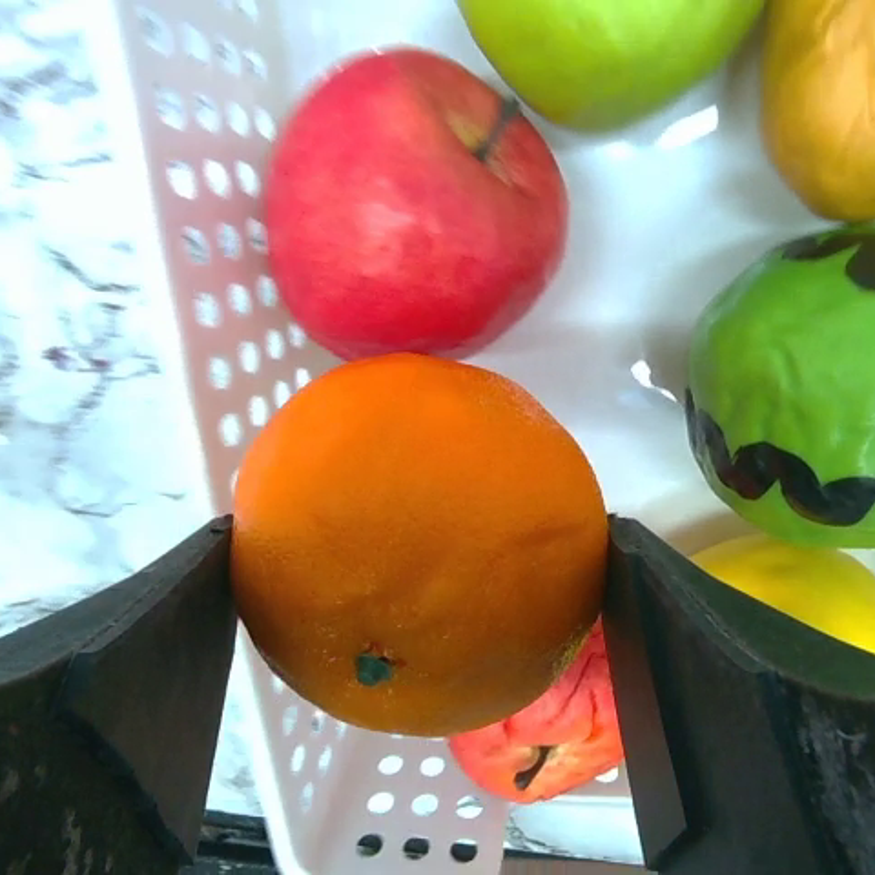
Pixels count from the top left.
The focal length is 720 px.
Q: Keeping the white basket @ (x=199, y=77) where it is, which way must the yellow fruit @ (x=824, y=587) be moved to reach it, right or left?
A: left
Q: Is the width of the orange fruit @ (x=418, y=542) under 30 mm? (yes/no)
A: no
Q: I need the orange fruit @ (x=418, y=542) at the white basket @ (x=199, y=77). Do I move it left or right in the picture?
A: left
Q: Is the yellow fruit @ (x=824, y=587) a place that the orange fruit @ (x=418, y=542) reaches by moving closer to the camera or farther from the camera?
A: farther
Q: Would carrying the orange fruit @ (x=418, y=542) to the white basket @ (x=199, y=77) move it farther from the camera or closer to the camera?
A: farther
